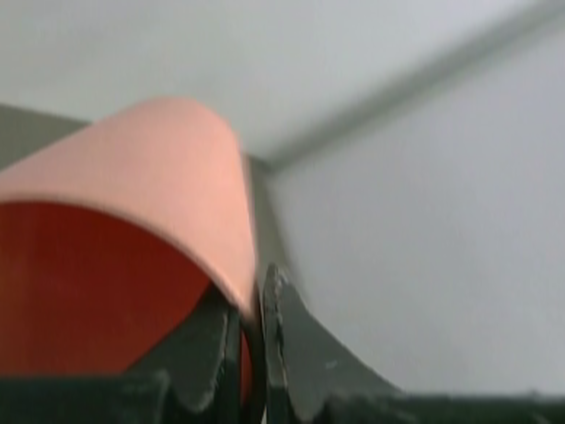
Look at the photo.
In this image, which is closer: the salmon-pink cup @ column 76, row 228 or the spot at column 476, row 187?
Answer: the salmon-pink cup @ column 76, row 228
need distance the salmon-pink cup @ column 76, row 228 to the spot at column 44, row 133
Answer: approx. 517 mm
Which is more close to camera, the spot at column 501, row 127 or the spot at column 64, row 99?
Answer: the spot at column 64, row 99
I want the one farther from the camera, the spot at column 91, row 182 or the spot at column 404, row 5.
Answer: the spot at column 404, row 5
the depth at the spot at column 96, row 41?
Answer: approx. 561 mm
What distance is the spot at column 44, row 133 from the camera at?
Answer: approx. 641 mm
